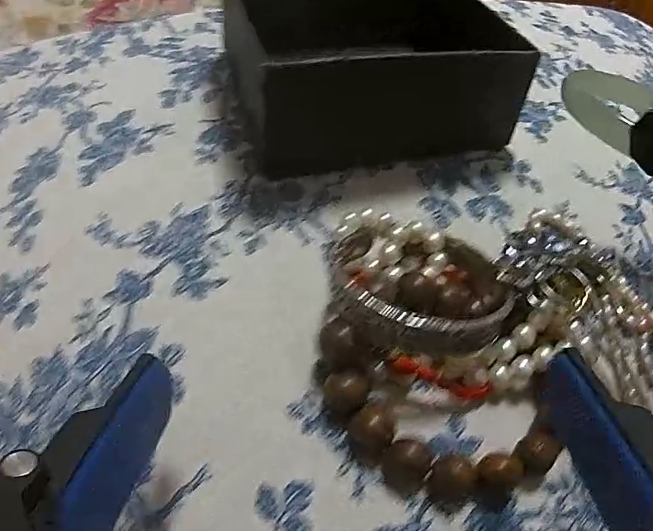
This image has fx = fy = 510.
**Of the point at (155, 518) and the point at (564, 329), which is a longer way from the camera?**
The point at (564, 329).

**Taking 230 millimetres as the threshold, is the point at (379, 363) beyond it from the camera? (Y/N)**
N.

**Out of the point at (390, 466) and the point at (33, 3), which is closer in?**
The point at (390, 466).

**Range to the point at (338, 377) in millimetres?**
148 millimetres.

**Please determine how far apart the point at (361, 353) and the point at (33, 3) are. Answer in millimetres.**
1210 millimetres.

